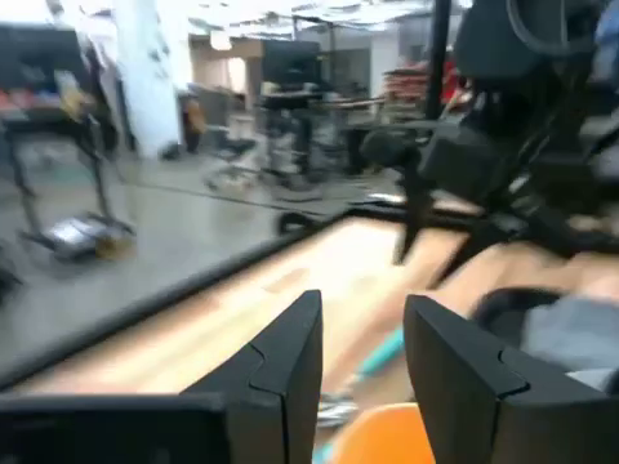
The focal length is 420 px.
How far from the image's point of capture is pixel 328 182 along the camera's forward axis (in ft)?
15.561

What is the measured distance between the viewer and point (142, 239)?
11.123 ft

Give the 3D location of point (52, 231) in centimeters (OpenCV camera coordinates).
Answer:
(-189.9, -0.4, 314.5)

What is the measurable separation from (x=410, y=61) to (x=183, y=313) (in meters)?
5.094

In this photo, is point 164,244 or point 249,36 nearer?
point 164,244

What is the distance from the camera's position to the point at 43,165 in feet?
15.480

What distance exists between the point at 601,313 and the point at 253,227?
3241mm

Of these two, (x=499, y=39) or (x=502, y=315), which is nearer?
(x=499, y=39)

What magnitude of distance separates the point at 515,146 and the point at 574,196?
17.59 inches

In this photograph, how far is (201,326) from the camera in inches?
18.99

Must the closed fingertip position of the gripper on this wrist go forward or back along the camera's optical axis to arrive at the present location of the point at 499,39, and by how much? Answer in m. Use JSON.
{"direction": "forward", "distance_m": 0.140}

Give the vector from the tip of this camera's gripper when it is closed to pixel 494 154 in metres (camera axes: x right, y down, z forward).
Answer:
(0.109, -0.072, 0.165)

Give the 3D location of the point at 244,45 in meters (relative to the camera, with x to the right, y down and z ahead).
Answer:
(-0.823, -2.376, 5.362)

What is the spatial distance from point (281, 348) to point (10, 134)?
331.2cm

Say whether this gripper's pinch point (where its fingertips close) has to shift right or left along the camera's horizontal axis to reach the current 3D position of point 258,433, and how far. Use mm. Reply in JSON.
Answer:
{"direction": "left", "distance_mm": 20}

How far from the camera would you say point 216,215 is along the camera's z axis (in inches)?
154.14

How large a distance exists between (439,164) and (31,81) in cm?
318.2

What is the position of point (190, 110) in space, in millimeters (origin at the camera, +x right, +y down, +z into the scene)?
(-1619, -1663, 5769)

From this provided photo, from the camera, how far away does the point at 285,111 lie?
4147 millimetres

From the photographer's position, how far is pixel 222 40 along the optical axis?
542.6 cm

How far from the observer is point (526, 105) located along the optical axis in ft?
0.989

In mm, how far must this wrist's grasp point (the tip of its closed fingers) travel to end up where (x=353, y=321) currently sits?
377

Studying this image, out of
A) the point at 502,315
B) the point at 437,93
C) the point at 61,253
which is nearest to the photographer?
the point at 502,315

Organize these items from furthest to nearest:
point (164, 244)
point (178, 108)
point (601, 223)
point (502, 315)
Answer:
1. point (178, 108)
2. point (164, 244)
3. point (601, 223)
4. point (502, 315)

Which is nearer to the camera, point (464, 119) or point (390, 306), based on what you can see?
point (464, 119)

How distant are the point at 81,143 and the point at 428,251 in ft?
10.142

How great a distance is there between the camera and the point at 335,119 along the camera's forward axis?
4.871 meters
